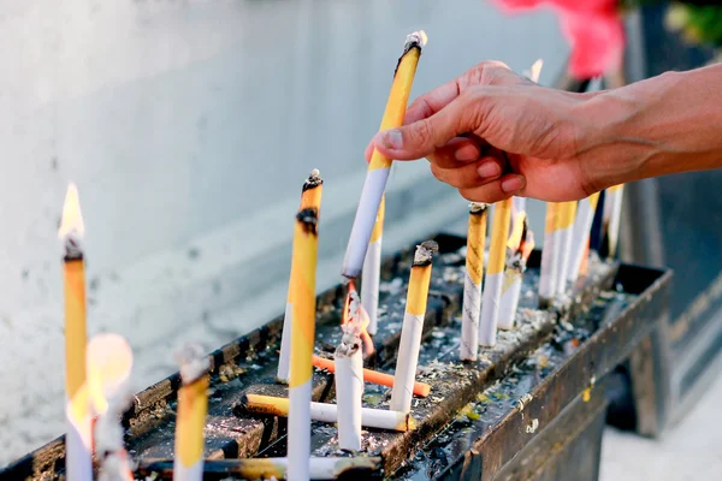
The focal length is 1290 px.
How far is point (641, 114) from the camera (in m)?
0.85
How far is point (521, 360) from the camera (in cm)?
94.5
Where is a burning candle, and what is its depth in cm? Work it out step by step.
Position in the image: (380, 160)
Edges: (349, 278), (416, 33)
Span in pixels = sqrt((416 - 349)**2 + (278 - 33)**2) = 254 px
Physical span ~ 15.0 cm
Depth = focal length * physical span / span in pixels = 1290 * 15.0 / 254 = 76.2 cm
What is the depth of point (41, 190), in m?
1.11
